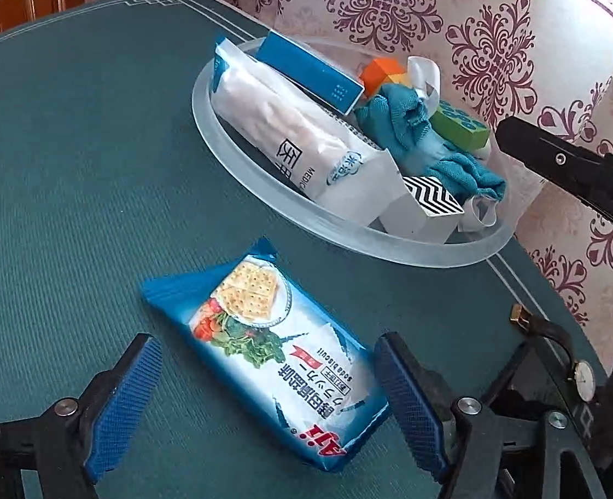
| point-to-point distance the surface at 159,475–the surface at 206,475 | 0.7 inches |
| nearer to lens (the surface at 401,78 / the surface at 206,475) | the surface at 206,475 |
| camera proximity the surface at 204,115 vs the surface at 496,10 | the surface at 204,115 |
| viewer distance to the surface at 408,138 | 7.1 inches |
